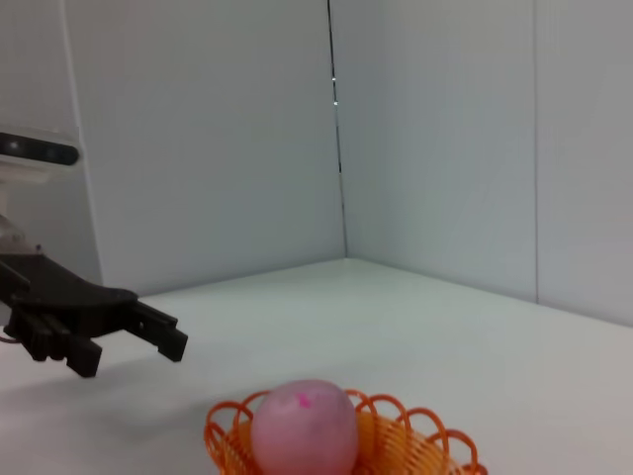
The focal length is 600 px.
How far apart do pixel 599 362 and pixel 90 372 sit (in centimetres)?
40.6

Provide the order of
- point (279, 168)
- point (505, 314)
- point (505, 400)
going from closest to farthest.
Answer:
point (505, 400) → point (505, 314) → point (279, 168)

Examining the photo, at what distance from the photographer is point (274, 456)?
13.08 inches

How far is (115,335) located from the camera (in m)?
0.694

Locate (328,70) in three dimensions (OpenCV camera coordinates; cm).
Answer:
(1.0, -28.1, 100.2)

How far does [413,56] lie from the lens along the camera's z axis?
830 millimetres

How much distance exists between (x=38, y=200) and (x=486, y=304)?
842 mm

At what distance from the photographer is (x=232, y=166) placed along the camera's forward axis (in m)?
0.942

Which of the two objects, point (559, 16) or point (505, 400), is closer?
point (505, 400)

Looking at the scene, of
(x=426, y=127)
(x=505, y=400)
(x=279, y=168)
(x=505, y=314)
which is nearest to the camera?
(x=505, y=400)

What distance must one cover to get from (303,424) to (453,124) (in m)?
0.548

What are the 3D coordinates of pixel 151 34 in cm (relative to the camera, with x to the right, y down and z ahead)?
(-24.4, -29.1, 86.0)

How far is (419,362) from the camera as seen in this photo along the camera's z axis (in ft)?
1.783

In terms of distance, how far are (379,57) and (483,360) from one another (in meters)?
0.526

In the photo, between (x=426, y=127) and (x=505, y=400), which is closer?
(x=505, y=400)

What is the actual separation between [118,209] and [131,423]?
0.468m

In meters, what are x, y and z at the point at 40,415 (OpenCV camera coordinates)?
(-0.232, 0.144, 0.495)

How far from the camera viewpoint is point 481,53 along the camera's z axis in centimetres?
72.3

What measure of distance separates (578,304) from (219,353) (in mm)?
388

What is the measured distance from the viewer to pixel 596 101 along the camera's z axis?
601 mm

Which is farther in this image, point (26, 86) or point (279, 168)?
point (279, 168)

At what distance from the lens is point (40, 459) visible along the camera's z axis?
1.390ft

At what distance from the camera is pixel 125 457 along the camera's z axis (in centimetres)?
41.7
